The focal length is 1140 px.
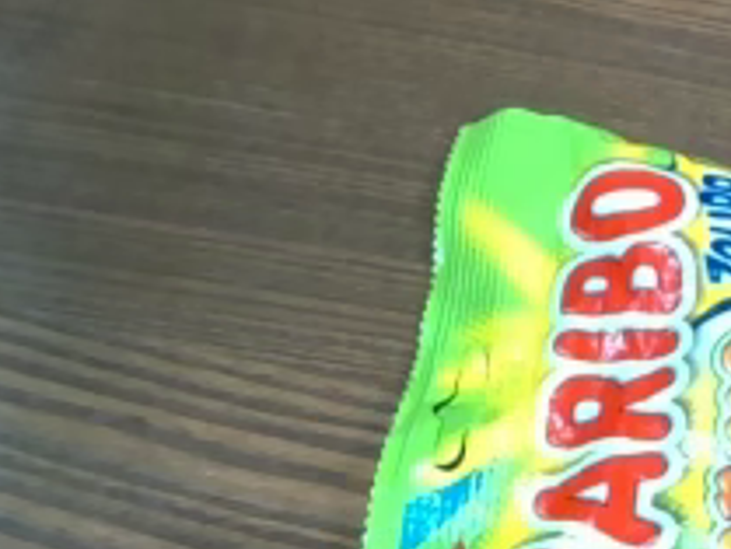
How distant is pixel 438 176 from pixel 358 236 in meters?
0.025

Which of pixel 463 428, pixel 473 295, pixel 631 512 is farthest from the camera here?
pixel 473 295

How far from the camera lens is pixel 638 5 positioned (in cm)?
29.5

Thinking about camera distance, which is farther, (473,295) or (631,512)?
(473,295)

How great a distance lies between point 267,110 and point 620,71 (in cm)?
8.7

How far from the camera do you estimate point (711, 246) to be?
216 millimetres

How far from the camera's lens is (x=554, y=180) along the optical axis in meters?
0.239

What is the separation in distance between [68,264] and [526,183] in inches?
3.79

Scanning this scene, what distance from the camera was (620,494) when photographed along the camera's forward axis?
7.40 inches

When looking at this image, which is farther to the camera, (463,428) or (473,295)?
(473,295)

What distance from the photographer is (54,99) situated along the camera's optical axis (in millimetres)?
256

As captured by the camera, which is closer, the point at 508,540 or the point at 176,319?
the point at 508,540

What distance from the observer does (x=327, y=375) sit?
22.6 centimetres

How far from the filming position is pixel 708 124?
27.5 centimetres

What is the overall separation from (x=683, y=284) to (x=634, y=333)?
0.013 metres

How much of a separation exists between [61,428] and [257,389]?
38 mm

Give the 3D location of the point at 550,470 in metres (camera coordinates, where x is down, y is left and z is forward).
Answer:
(0.034, -0.032, 0.196)

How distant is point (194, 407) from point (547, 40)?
0.130 m

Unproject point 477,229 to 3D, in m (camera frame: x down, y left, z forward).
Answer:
(-0.009, -0.023, 0.239)

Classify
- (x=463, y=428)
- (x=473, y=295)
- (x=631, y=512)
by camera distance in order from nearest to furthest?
(x=631, y=512) → (x=463, y=428) → (x=473, y=295)

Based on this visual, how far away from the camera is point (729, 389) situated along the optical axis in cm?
19.5

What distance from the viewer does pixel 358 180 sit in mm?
254

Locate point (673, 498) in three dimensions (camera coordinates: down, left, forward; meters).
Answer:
(0.037, -0.050, 0.185)
